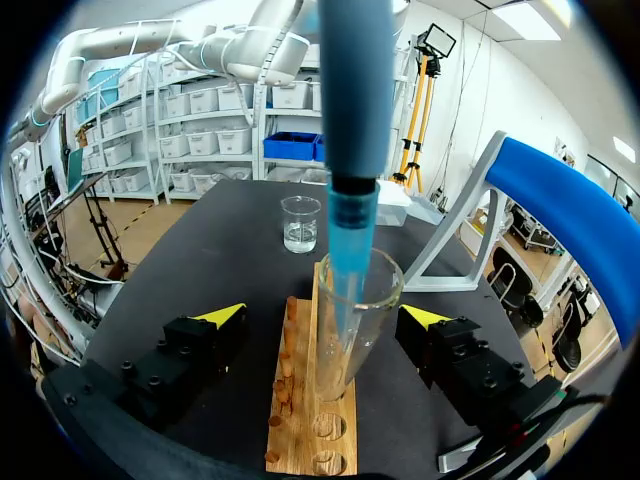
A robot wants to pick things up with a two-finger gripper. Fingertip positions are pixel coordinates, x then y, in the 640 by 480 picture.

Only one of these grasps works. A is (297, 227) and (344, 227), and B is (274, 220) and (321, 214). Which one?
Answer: B

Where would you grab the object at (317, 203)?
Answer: [[275, 219], [325, 221]]

